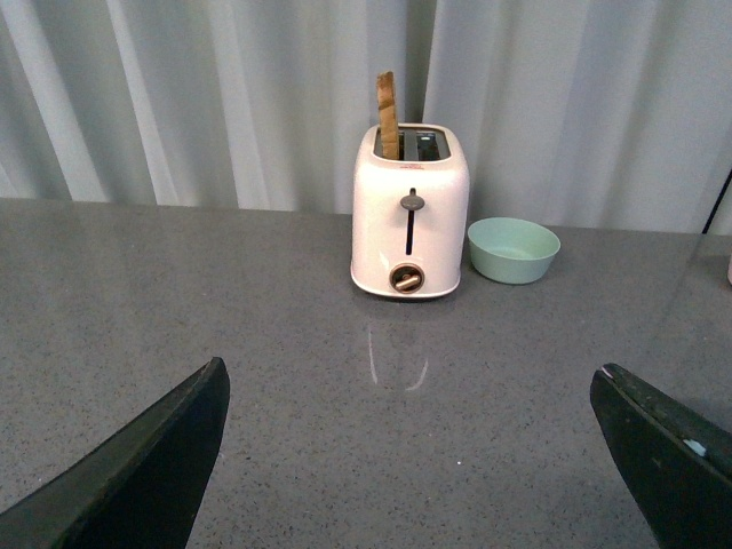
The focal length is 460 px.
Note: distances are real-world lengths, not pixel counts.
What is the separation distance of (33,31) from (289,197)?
429 mm

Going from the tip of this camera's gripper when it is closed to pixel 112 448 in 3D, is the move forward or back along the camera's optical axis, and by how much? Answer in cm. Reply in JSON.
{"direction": "back", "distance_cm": 3.1}

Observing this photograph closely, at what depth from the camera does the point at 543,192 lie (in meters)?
0.726

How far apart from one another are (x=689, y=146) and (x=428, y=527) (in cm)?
66.7

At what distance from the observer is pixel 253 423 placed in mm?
395

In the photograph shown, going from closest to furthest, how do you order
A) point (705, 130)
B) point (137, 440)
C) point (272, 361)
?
point (137, 440)
point (272, 361)
point (705, 130)

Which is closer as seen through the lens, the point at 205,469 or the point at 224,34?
the point at 205,469

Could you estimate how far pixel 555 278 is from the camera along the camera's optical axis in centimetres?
61.0

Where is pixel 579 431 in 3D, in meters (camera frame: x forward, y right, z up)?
(0.391, 0.184, -0.130)

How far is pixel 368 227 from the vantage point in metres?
0.503

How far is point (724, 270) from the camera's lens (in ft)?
2.091

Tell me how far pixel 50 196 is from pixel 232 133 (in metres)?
0.407

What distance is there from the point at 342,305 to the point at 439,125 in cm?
31.9

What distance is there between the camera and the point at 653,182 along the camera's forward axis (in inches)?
27.72

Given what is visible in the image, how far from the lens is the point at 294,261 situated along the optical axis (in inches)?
25.31

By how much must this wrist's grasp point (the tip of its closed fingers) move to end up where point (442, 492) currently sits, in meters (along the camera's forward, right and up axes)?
(0.240, 0.049, -0.137)

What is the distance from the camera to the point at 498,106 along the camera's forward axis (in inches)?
26.60

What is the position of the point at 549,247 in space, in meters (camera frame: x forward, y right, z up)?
(0.612, 0.247, 0.045)

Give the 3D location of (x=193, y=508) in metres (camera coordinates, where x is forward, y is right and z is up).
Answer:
(0.086, -0.033, -0.043)

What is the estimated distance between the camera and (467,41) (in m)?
0.619

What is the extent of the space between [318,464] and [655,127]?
2.175 ft

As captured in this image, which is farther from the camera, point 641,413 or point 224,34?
point 224,34

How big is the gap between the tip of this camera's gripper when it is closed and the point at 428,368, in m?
0.366

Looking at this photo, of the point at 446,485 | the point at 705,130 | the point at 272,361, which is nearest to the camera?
the point at 446,485

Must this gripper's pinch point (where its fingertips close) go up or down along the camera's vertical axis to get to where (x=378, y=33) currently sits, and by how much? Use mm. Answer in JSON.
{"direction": "up", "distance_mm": 350}

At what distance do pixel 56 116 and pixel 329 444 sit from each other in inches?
27.74

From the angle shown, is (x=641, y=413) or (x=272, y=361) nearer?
(x=641, y=413)
